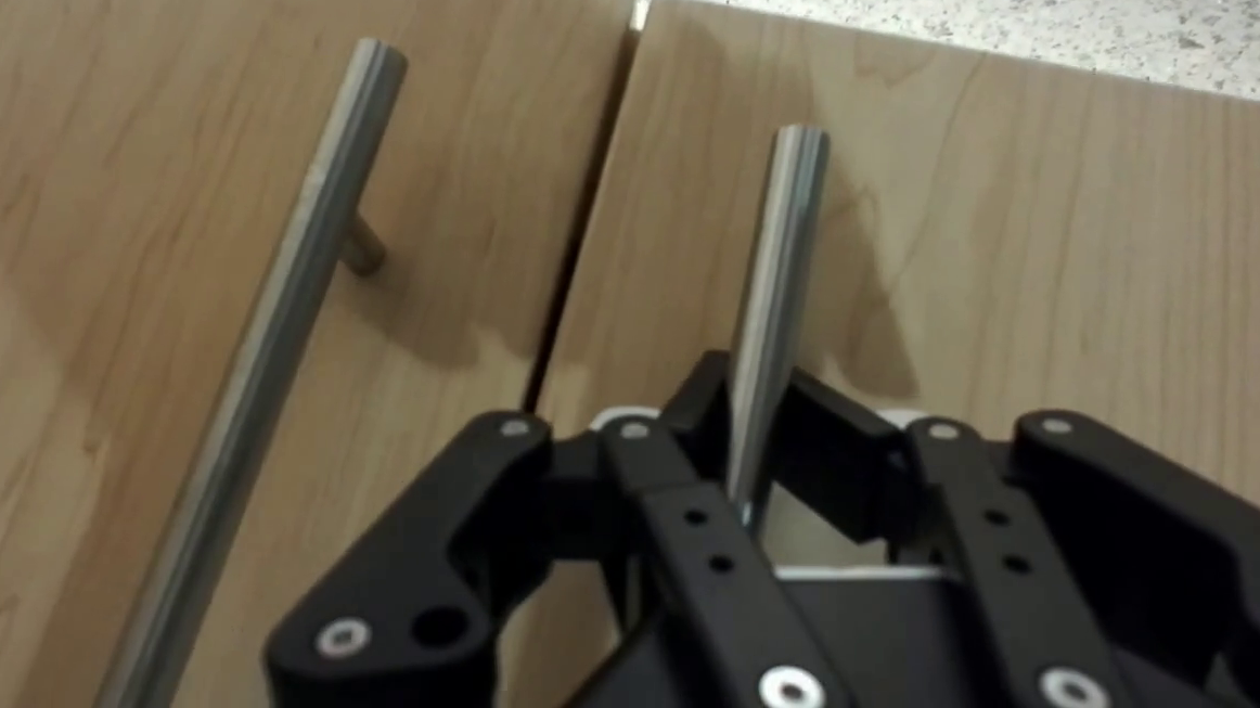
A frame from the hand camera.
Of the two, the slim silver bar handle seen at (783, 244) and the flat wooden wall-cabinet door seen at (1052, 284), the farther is the flat wooden wall-cabinet door.
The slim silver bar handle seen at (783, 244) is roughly 1.1 cm across.
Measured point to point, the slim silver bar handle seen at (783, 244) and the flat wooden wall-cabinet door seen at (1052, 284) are 7.5 cm apart.
